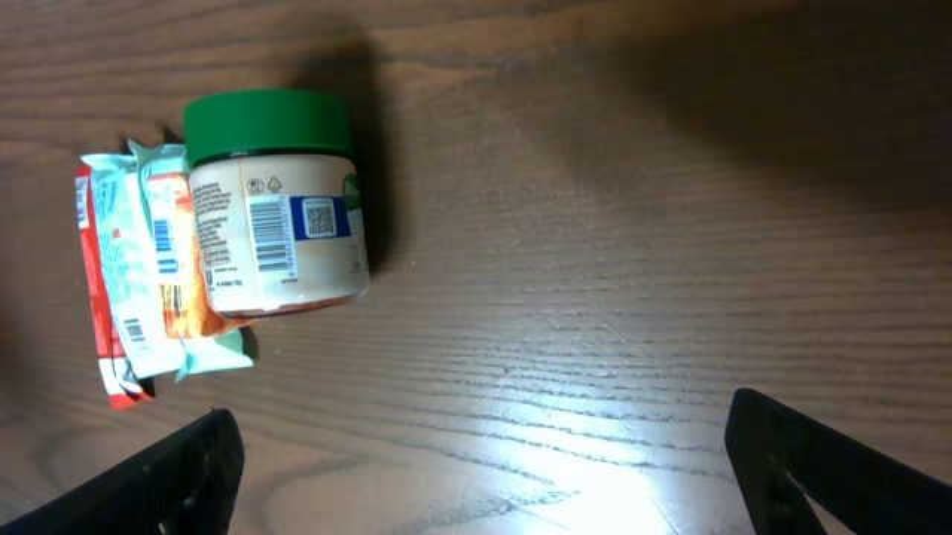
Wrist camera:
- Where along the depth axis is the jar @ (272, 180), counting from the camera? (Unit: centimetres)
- about 18.0 centimetres
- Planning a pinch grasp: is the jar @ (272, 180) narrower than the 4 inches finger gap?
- yes
